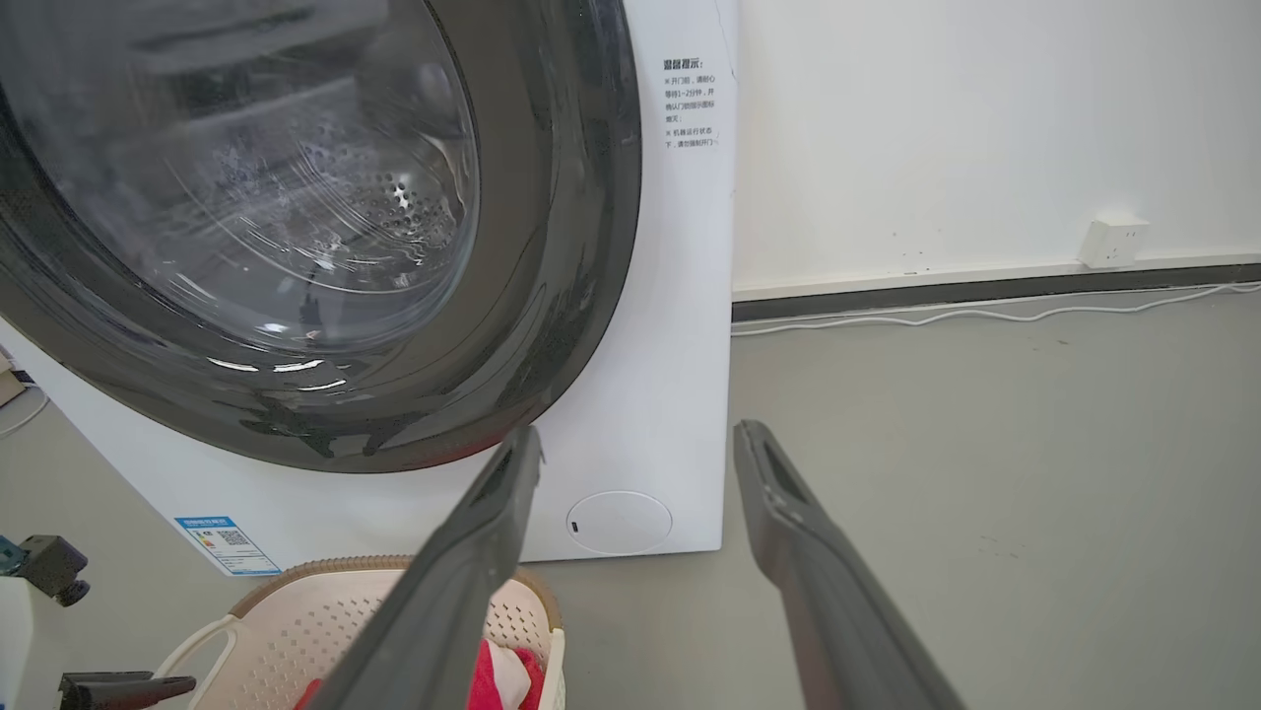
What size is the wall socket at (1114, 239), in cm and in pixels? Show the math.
Physical span ≈ 10.1 cm
Endpoints: (1104, 267), (1123, 216)
Span in pixels = sqrt((1123 - 1104)^2 + (267 - 216)^2) = 54 px
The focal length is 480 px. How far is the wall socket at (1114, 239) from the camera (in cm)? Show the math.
Distance from the camera = focal length * physical span / span in pixels = 480 * 10.1 / 54 = 89.8 cm
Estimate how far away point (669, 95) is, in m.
0.28
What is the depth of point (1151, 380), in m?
0.74
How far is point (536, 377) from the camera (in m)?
0.35
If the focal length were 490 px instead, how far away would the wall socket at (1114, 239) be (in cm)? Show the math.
Distance from the camera = focal length * physical span / span in pixels = 490 * 10.1 / 54 = 91.6 cm
